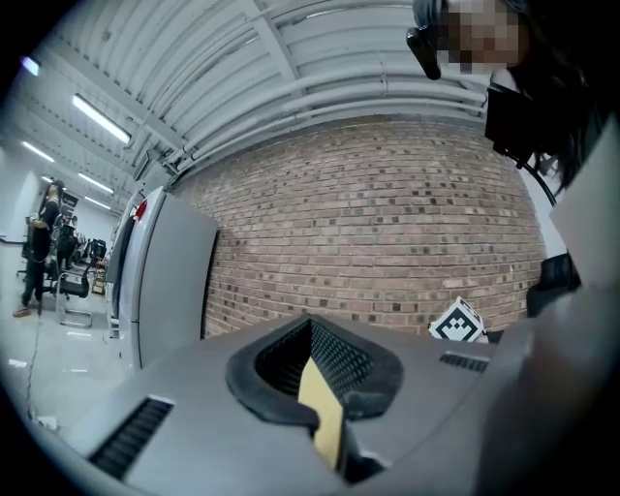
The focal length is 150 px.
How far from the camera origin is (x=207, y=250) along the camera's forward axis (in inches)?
41.57

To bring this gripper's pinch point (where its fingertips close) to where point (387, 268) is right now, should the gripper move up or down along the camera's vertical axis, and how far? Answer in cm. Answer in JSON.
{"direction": "down", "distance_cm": 7.1}

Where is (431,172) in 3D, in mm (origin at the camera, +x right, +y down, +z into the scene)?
(820, -482, 742)

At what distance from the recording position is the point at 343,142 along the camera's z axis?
40.88 inches

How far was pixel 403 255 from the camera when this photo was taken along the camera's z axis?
2.278 feet

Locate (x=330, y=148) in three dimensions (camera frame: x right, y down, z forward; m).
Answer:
(0.185, -0.792, 1.061)

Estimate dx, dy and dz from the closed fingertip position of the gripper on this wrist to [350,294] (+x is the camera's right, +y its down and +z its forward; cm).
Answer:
(21.4, 21.0, 62.3)

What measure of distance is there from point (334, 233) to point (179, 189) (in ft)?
9.302

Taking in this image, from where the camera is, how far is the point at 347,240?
81.8 cm

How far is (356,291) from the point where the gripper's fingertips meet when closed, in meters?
0.691

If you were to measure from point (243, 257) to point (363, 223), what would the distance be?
863mm

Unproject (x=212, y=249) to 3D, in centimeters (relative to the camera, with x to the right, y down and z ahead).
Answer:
(-86.7, 3.9, 118.9)

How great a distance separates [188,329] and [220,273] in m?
0.514

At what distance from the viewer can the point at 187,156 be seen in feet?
5.126

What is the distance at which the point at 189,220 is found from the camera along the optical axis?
0.889 meters

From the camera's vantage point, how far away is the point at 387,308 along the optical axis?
0.653 m

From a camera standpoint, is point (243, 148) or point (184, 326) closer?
point (184, 326)

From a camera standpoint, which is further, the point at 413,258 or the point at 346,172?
the point at 346,172

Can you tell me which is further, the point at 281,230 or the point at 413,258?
the point at 281,230

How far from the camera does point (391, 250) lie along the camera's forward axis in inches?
28.39

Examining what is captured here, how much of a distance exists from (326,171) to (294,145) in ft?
1.740

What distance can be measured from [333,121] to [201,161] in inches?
82.63

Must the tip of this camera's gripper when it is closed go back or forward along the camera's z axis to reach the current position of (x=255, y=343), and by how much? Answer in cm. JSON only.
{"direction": "back", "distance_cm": 4.4}

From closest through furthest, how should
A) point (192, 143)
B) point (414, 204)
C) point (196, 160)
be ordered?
point (414, 204) < point (192, 143) < point (196, 160)

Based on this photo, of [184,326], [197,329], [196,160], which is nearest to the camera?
[184,326]

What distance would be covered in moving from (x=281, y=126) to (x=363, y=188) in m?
1.243

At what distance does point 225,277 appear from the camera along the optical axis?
1.046 m
